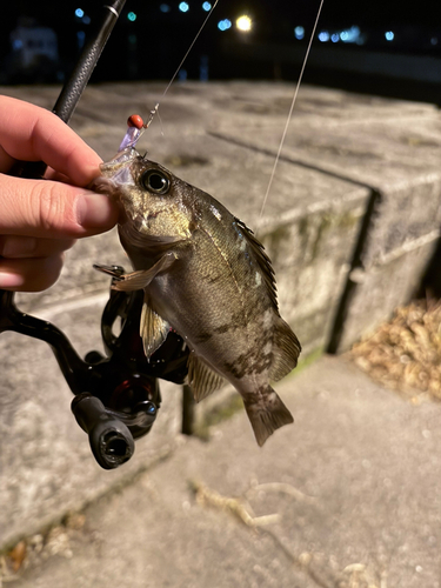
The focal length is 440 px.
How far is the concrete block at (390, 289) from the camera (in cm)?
63.2
